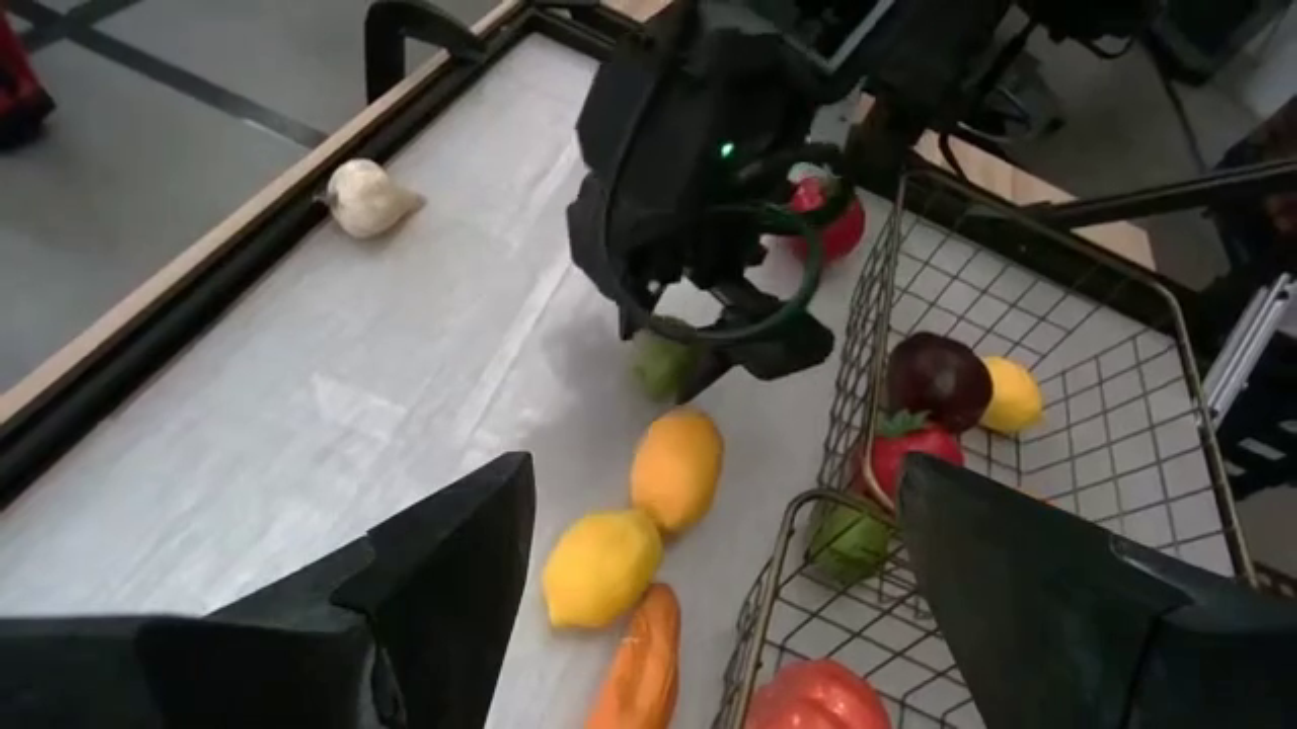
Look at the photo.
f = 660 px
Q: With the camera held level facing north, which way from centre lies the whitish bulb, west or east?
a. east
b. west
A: b.
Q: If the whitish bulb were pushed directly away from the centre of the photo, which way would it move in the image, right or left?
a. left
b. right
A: a.
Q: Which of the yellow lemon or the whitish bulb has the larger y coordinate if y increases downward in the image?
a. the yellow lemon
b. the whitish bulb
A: a.
